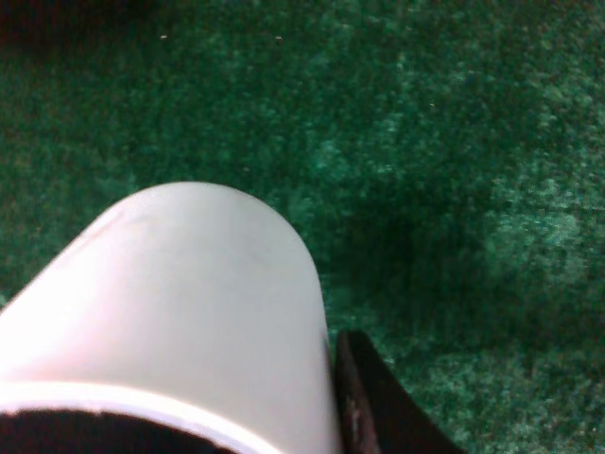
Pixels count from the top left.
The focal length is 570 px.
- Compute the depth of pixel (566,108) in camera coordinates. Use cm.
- About 27.1 cm from the camera.
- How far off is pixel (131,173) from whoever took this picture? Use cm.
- That's 27.2 cm.
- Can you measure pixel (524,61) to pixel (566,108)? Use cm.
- Best guess: 3.0 cm.
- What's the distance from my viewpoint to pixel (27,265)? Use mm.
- Roughly 281 mm from the viewpoint.
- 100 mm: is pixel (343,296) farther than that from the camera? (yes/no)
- Yes
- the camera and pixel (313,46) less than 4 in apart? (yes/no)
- No
